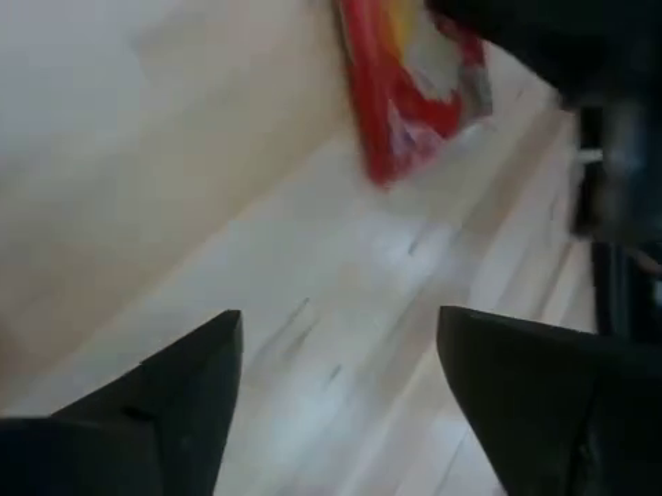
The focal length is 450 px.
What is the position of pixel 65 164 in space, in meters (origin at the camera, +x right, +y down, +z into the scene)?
(-0.065, -0.020, 0.104)

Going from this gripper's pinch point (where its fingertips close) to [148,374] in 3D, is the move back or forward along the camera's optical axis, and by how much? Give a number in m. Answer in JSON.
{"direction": "back", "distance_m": 0.038}

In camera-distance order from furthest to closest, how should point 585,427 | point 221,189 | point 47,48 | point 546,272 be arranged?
point 546,272
point 221,189
point 47,48
point 585,427

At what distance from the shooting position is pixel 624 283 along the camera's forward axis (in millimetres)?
622

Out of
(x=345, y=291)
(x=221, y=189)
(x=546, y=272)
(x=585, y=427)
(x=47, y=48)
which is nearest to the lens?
(x=585, y=427)

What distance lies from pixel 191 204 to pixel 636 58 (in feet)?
0.59

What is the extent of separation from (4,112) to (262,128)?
0.08m

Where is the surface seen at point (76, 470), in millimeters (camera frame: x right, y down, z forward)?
(-27, 24, 45)

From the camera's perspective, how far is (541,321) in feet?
1.46

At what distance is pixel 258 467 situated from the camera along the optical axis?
0.16m

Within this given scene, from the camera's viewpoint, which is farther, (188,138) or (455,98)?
(455,98)

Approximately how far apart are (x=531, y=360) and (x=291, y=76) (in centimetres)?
13.8

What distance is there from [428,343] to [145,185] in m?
0.21

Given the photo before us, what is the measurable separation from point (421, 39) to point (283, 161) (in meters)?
0.09

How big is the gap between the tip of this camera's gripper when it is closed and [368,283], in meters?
0.11

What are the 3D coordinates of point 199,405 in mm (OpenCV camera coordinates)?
(-23, 28, 77)

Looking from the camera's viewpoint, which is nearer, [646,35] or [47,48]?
[47,48]

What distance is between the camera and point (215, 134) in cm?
14.2

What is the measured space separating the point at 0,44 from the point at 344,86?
13.5 centimetres

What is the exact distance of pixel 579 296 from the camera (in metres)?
0.56

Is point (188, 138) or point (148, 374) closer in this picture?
point (148, 374)

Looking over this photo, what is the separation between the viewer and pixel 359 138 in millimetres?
209

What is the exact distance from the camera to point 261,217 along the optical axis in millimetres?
160

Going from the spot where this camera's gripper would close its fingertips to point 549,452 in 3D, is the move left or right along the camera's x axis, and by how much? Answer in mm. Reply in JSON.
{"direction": "right", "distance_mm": 29}

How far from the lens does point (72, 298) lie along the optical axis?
106 millimetres

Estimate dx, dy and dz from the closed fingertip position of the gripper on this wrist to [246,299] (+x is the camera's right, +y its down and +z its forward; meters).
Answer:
(-0.032, -0.002, 0.045)

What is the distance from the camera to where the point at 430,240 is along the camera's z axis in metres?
0.27
